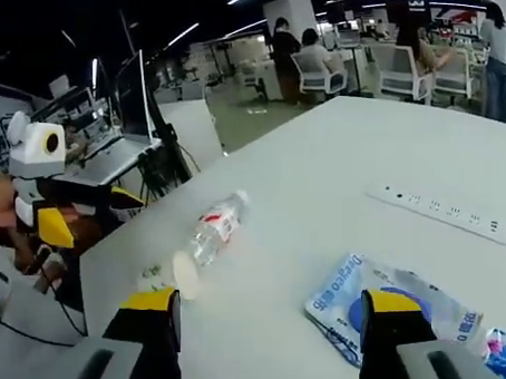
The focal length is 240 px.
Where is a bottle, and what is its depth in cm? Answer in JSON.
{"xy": [214, 230], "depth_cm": 37.2}
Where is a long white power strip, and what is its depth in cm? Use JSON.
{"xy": [425, 205], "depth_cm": 34.5}
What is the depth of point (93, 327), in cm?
28.1
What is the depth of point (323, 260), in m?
0.324
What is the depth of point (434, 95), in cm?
204.1
